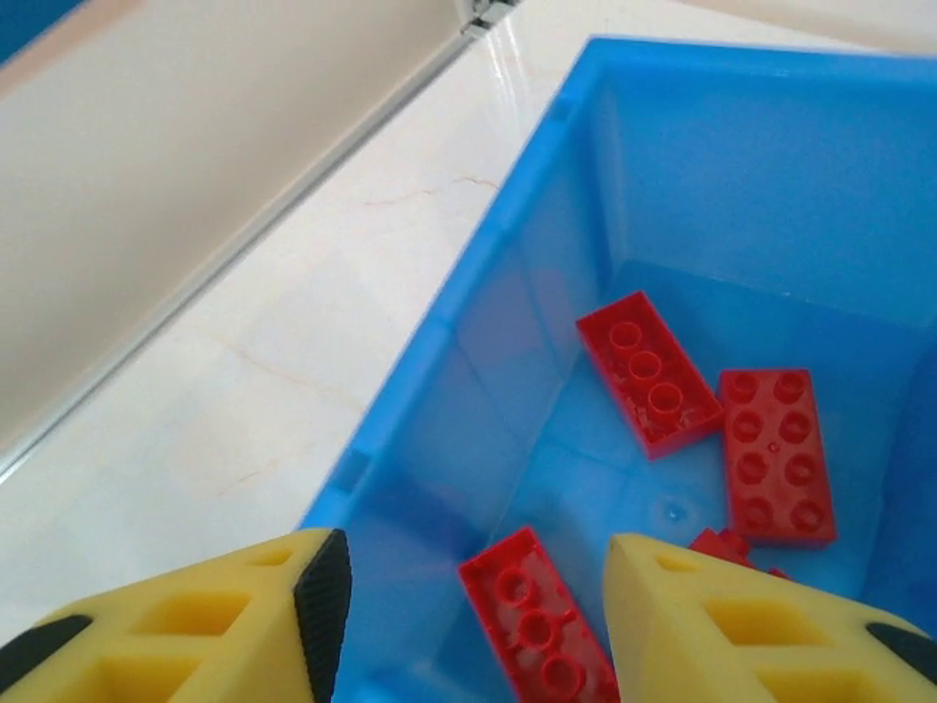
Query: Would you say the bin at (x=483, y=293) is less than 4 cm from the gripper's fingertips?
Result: no
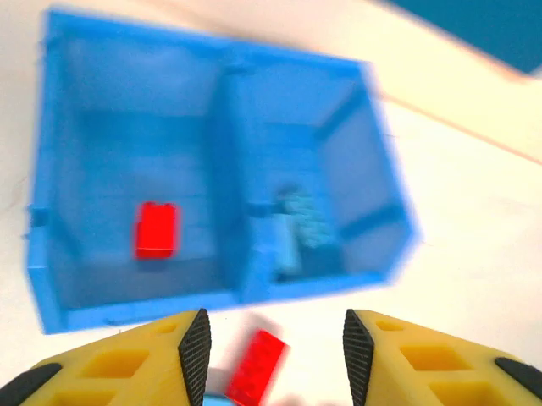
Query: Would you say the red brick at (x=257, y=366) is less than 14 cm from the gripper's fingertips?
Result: no
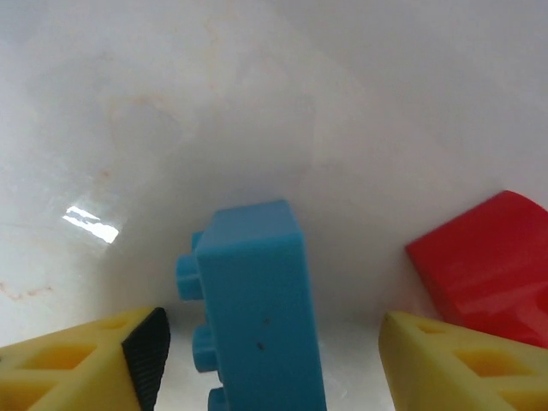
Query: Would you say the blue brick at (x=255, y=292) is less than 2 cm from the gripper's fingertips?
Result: no
